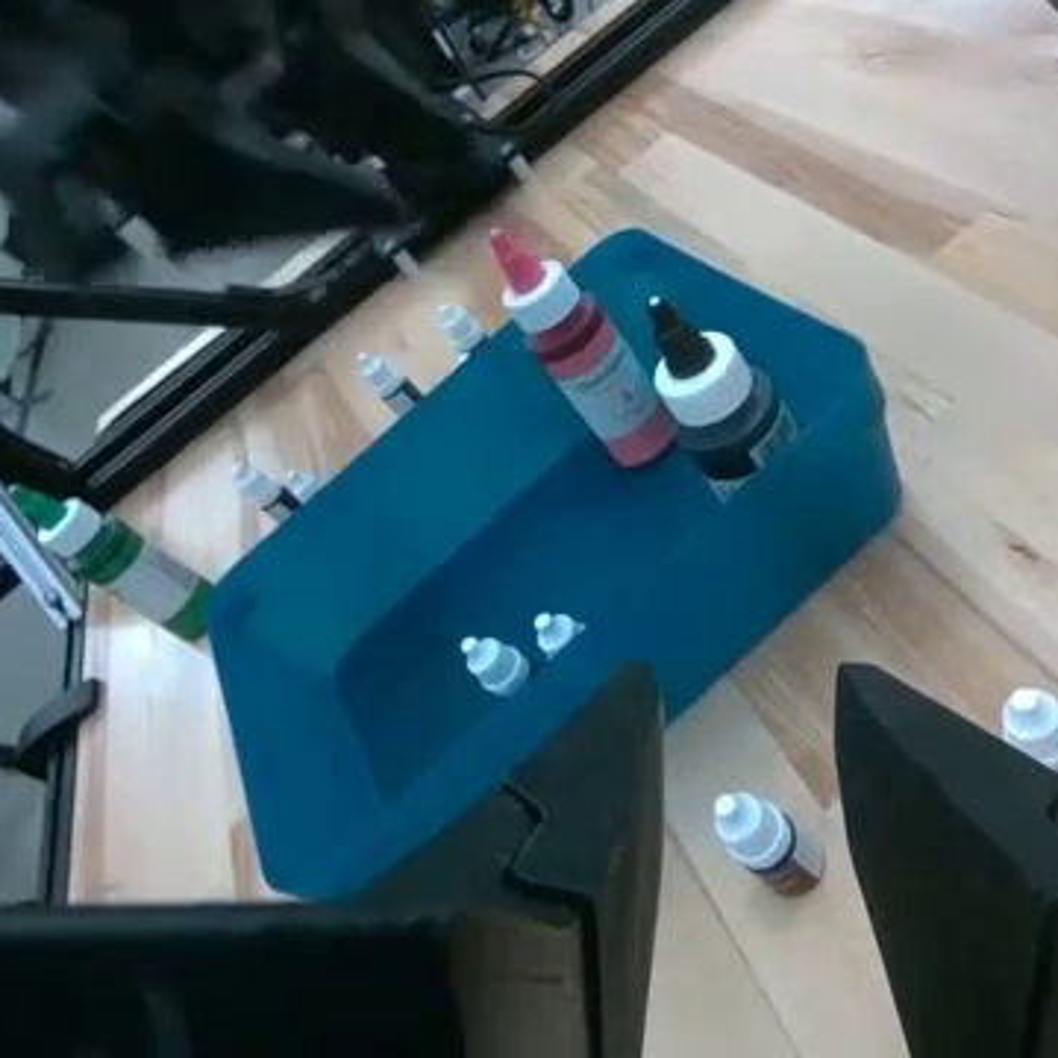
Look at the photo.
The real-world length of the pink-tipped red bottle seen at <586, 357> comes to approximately 11.6 centimeters.
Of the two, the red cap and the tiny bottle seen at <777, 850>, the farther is the red cap.
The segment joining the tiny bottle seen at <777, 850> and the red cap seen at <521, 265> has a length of 23.4 centimeters.
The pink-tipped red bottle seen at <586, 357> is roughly 3.2 centimeters across.
